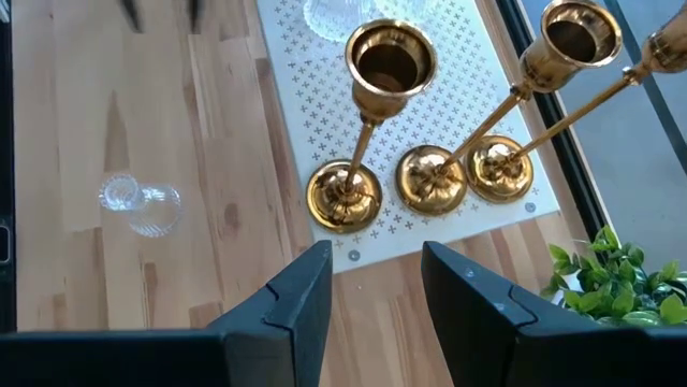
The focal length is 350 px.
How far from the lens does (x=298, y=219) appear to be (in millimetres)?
452

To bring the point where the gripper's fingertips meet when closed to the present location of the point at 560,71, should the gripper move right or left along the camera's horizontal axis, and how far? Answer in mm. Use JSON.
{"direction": "right", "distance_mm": 76}

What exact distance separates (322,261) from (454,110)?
0.958 feet

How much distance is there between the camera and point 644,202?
145.7 cm

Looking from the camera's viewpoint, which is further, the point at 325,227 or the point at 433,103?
the point at 433,103

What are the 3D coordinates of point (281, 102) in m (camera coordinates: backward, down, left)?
(-0.323, -0.084, 0.063)

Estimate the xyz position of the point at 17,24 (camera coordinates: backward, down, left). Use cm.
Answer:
(-48.3, -23.6, 46.2)

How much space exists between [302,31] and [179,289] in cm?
32.6

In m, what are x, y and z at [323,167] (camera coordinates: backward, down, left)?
(-0.308, -0.023, 0.022)

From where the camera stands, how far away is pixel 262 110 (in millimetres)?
486

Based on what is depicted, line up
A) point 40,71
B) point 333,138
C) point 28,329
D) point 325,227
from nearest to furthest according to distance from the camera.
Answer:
point 325,227 < point 333,138 < point 28,329 < point 40,71

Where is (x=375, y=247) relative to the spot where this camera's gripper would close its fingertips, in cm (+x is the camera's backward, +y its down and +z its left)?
(-18.9, 2.8, -1.2)

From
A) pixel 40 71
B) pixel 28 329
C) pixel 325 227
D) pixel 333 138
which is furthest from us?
pixel 40 71

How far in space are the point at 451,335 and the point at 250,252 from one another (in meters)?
0.384

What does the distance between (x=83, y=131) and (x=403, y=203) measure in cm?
43.3

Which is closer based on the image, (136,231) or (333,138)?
(333,138)

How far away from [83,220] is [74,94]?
0.583 ft

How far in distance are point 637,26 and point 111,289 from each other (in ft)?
7.494

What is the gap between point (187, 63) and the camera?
0.493 meters

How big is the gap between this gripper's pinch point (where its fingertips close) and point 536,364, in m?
0.060

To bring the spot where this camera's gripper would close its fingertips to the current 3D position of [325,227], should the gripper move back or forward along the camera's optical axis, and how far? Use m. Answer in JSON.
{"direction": "forward", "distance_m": 0.186}

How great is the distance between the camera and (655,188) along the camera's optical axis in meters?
1.478

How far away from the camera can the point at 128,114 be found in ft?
1.529

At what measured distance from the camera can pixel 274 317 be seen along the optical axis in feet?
0.199

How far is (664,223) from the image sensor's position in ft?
4.737

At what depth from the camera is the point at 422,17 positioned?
1.192 feet
